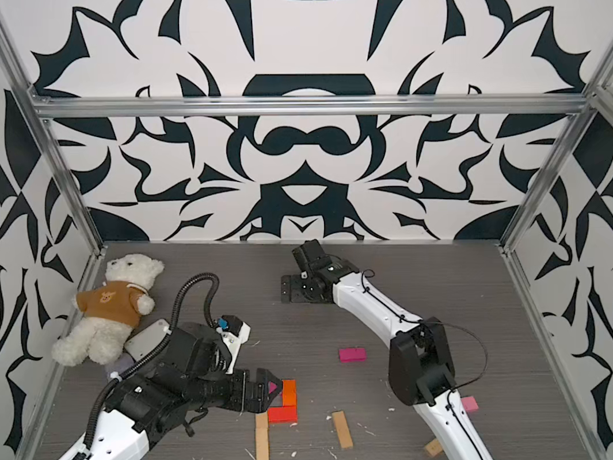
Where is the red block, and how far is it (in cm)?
(286, 414), 91.3 cm
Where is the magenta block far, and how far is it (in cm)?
(347, 354), 100.0 cm
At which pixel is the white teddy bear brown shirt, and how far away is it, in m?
(111, 310), 0.996 m
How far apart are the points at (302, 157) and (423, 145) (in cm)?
29.2
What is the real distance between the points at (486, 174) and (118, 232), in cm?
100.2
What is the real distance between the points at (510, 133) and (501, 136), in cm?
1.9
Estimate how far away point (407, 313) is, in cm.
73.1
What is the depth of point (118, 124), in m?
0.995
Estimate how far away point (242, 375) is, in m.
0.668
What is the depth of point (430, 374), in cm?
70.8
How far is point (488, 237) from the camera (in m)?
1.287
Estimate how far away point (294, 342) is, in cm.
102.8
